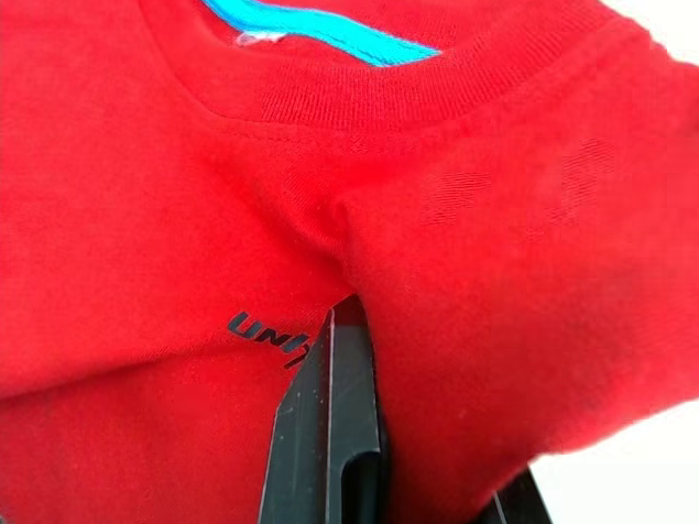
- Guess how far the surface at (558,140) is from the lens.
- 7.3 centimeters
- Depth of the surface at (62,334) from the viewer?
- 10.8 centimeters
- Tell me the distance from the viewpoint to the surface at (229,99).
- 10.9 centimeters
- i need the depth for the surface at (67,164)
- 11.8 centimeters
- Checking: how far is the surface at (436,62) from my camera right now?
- 9.3 centimeters
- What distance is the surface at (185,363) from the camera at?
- 10.8 centimeters
